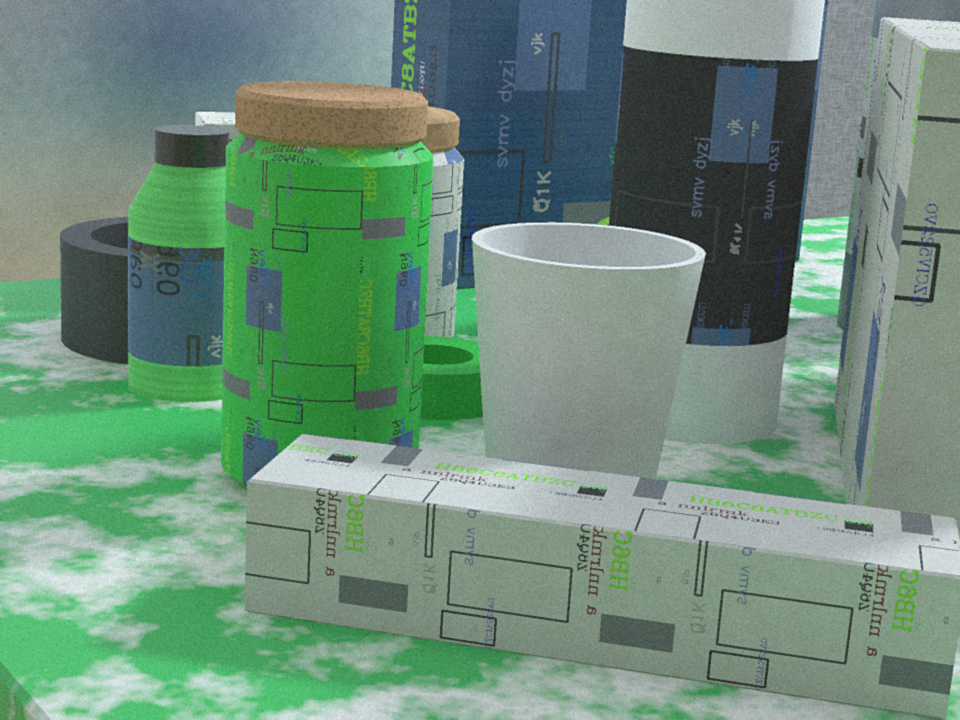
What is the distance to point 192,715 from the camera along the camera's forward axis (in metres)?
0.389

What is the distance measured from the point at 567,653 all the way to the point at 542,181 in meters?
0.486

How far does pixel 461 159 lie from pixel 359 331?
0.220 metres

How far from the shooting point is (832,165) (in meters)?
4.236

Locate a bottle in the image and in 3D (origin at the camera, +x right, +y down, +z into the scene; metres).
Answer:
(178, 268), at (-0.119, -0.036, 0.624)

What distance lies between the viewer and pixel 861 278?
1.984ft

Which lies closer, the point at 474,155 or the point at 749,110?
the point at 749,110

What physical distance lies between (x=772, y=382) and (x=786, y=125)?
104 mm

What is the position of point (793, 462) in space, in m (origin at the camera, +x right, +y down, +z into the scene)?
(0.121, 0.039, 0.609)

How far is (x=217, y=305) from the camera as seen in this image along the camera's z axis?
63.2cm

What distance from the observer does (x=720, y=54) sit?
0.586 metres

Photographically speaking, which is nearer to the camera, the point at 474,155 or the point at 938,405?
the point at 938,405

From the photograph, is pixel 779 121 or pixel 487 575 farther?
pixel 779 121

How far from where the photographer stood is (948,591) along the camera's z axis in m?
0.401

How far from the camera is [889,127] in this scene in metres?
0.546

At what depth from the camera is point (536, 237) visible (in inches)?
21.18

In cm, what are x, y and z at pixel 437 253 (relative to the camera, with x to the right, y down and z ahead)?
(-1.9, -4.8, 70.8)

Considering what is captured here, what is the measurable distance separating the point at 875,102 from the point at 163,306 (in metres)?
0.294

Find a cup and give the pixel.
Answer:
(581, 342)
